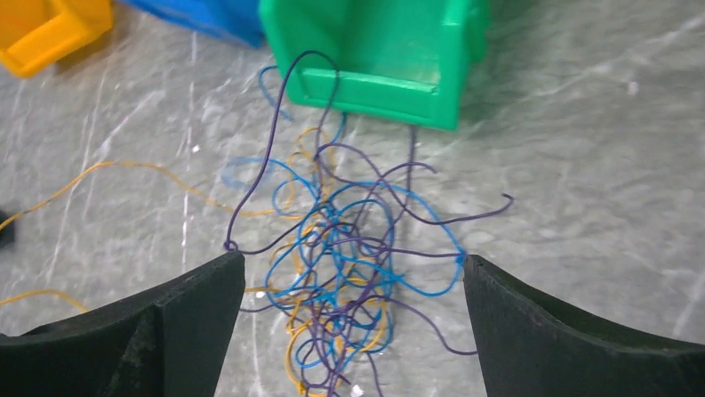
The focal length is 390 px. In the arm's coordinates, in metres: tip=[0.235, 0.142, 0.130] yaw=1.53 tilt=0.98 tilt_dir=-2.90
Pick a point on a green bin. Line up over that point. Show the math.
Green bin: at (403, 44)
Where the gripper would land: (431, 247)
Offset right in the picture ≈ -0.017 m
Offset up in the picture ≈ 0.142 m
Picture right, in the arm's axes = (cos(yaw), sin(yaw)) = (cos(1.53), sin(1.53)) = (0.041, 0.999)
Picture up, in the arm's axes = (-sin(yaw), cos(yaw)) = (-0.999, 0.041)
Move = offset right × picture right + offset up × picture up = -0.017 × (0.041, 0.999) + 0.142 × (-0.999, 0.041) = (-0.143, -0.011) m
New position = tip + move = (0.235, 0.142) + (-0.143, -0.011) = (0.092, 0.131) m
Length of the move = √((-0.143)² + (-0.011)²) = 0.143 m
Lined up before moving (within 0.02 m)? 0.143 ≥ 0.02, so no
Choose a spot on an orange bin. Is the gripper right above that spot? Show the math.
Orange bin: at (28, 33)
Where the gripper would land: (431, 247)
Offset right in the picture ≈ -0.375 m
Offset up in the picture ≈ 0.202 m
Picture right, in the arm's axes = (cos(yaw), sin(yaw)) = (cos(1.53), sin(1.53)) = (0.041, 0.999)
Picture up, in the arm's axes = (-sin(yaw), cos(yaw)) = (-0.999, 0.041)
Move = offset right × picture right + offset up × picture up = -0.375 × (0.041, 0.999) + 0.202 × (-0.999, 0.041) = (-0.217, -0.366) m
New position = tip + move = (0.235, 0.142) + (-0.217, -0.366) = (0.018, -0.224) m
Length of the move = √((-0.217)² + (-0.366)²) = 0.425 m
Lined up (within 0.02 m)? 0.425 ≥ 0.02, so no
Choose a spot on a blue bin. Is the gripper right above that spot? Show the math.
Blue bin: at (225, 18)
Where the gripper would land: (431, 247)
Offset right in the picture ≈ -0.122 m
Offset up in the picture ≈ 0.154 m
Picture right, in the arm's axes = (cos(yaw), sin(yaw)) = (cos(1.53), sin(1.53)) = (0.041, 0.999)
Picture up, in the arm's axes = (-sin(yaw), cos(yaw)) = (-0.999, 0.041)
Move = offset right × picture right + offset up × picture up = -0.122 × (0.041, 0.999) + 0.154 × (-0.999, 0.041) = (-0.159, -0.116) m
New position = tip + move = (0.235, 0.142) + (-0.159, -0.116) = (0.076, 0.026) m
Length of the move = √((-0.159)² + (-0.116)²) = 0.197 m
Lined up (within 0.02 m)? 0.197 ≥ 0.02, so no
